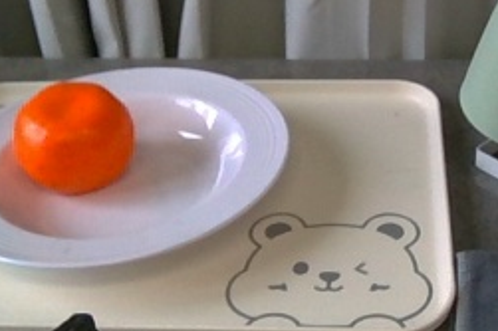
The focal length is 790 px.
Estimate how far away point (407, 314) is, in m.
0.42
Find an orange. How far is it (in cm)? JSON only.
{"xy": [74, 129], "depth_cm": 48.6}
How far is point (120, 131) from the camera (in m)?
0.51
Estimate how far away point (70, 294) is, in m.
0.45
